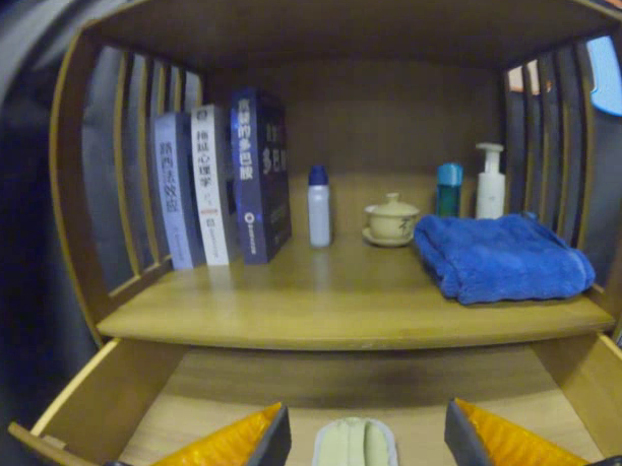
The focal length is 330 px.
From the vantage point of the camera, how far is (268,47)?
1.440ft

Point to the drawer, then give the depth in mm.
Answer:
(605, 393), 180 mm

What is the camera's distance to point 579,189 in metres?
0.292

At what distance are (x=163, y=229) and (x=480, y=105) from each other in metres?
0.554

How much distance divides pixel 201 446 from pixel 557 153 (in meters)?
0.483

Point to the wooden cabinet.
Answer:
(66, 211)

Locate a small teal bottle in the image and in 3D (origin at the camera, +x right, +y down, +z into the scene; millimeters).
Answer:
(450, 189), at (200, -79, 454)

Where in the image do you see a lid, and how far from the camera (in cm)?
(392, 206), 47.4 cm

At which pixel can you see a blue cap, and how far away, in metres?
(319, 176), 0.490 metres

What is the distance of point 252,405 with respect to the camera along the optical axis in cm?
30.6

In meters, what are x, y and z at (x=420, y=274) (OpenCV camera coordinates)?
(0.127, 0.054, 0.371)

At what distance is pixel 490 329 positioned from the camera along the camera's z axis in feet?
0.771

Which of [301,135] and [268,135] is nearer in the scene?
[268,135]

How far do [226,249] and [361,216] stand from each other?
0.249 meters

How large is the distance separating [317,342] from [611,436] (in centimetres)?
29.8

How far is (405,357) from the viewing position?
1.206 ft

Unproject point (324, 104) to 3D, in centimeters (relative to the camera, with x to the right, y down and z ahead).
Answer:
(1.4, -25.7, 53.8)

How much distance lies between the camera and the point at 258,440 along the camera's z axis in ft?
0.328

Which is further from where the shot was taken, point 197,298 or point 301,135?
point 301,135

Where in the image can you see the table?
(341, 307)

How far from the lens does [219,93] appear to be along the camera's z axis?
21.74 inches

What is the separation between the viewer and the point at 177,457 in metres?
0.082

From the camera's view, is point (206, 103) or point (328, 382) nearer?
point (328, 382)
